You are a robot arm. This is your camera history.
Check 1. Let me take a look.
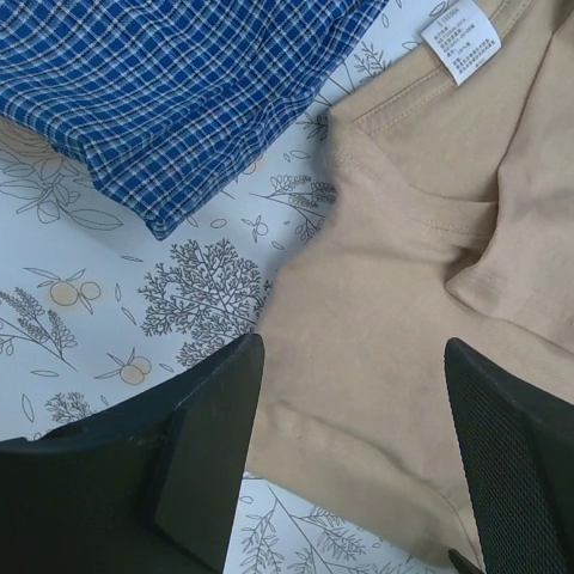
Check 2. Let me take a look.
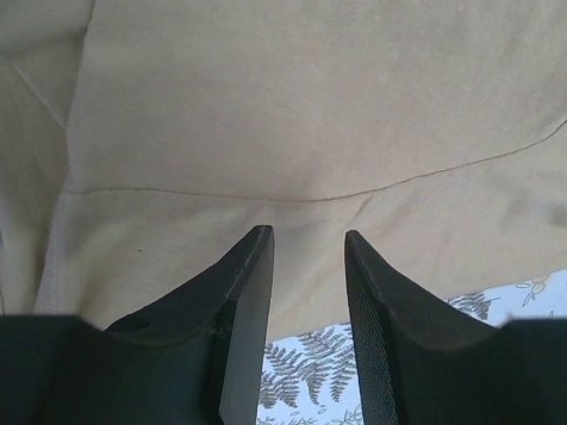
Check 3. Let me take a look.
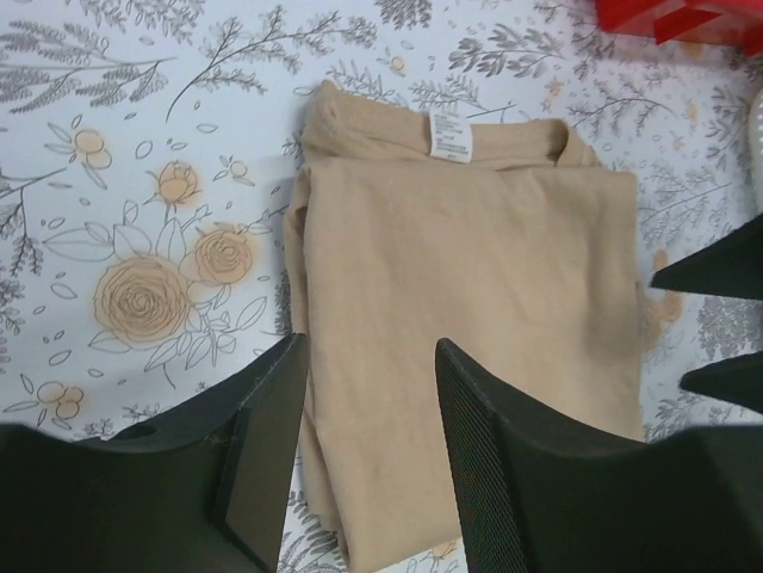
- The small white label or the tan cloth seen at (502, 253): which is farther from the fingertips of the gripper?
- the small white label
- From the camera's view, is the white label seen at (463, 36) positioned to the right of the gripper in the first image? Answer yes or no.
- yes
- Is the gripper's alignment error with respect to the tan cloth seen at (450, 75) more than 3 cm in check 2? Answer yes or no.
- yes
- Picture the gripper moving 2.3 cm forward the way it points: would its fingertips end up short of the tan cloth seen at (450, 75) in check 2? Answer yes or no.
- yes
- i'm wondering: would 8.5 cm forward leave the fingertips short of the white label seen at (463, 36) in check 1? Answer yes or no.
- yes
